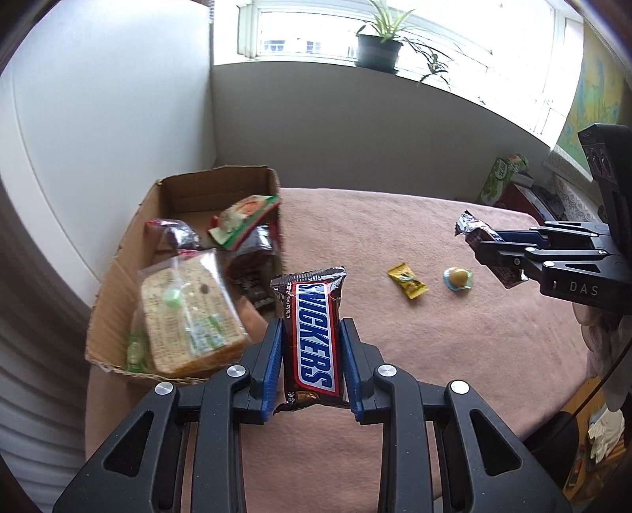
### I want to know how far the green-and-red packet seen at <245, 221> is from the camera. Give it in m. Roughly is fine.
~0.24 m

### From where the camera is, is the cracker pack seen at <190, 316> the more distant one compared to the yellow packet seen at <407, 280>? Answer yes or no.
no

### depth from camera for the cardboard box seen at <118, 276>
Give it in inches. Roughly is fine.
~7 in

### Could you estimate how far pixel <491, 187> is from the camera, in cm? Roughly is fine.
~82 cm

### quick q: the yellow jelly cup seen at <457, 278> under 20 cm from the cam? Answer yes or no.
no

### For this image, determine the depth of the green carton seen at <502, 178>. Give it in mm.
~747 mm

